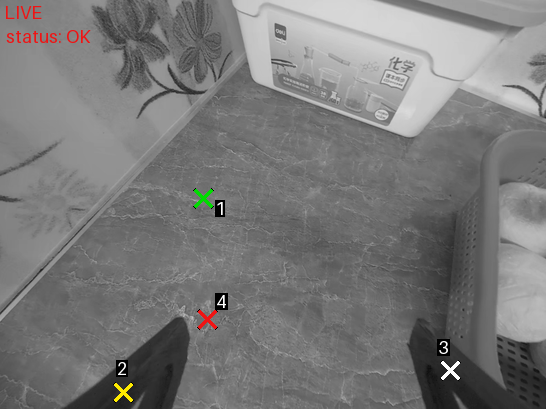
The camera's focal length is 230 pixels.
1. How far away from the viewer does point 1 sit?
approximately 289 mm
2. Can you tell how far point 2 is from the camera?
approximately 70 mm
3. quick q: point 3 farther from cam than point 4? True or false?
false
